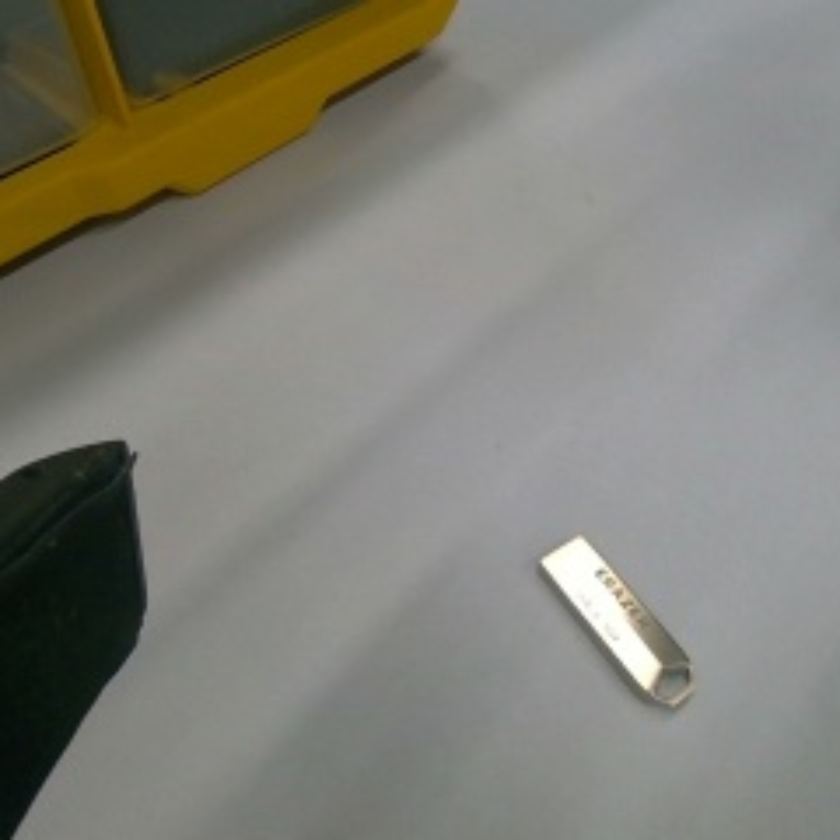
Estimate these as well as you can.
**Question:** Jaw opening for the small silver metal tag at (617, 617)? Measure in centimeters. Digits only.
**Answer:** 1.2

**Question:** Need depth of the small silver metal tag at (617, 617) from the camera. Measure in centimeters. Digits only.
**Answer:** 15.5

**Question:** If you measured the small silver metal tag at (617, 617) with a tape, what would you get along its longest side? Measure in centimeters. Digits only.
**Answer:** 3.8

